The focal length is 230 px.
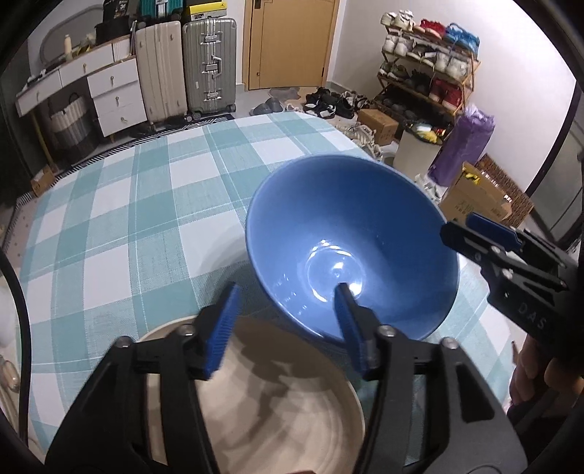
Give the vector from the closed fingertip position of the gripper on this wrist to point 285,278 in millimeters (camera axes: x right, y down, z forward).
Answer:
(0, 12, 76)

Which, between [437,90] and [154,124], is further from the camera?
[154,124]

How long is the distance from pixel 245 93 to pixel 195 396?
9.082ft

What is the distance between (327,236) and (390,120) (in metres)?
1.83

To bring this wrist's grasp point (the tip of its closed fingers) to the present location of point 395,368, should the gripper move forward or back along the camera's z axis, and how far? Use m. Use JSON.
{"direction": "back", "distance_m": 0.073}

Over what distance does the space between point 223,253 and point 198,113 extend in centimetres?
185.6

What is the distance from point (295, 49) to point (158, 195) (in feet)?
9.17

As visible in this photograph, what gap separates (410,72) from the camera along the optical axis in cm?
140.7

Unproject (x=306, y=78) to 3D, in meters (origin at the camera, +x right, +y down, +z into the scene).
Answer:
(0.267, -2.003, 2.498)

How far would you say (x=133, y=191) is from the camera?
347 mm

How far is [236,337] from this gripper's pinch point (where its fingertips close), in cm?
11.2

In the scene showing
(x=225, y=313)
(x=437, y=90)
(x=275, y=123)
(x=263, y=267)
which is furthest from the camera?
(x=437, y=90)

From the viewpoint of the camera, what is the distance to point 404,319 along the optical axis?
17.5cm

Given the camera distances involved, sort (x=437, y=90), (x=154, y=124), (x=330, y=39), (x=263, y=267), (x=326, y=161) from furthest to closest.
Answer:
(x=330, y=39)
(x=154, y=124)
(x=437, y=90)
(x=326, y=161)
(x=263, y=267)

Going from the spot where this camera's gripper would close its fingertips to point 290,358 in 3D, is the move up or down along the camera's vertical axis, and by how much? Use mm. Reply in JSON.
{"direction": "down", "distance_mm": 91}

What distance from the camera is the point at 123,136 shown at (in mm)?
1494

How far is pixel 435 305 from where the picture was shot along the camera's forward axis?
164 mm

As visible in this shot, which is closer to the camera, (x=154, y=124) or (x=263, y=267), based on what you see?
(x=263, y=267)

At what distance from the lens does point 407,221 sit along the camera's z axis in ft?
0.74

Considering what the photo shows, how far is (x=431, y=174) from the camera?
1.51 metres

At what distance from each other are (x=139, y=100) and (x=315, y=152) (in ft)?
5.68

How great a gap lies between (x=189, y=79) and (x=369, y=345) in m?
1.99

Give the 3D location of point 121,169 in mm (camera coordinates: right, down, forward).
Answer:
(-367, -132, 386)

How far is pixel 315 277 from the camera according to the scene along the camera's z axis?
0.23m

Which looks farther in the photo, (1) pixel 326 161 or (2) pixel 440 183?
(2) pixel 440 183

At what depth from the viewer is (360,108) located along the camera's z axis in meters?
2.00

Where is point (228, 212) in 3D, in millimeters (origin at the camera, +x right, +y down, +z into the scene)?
(-88, -25, 335)
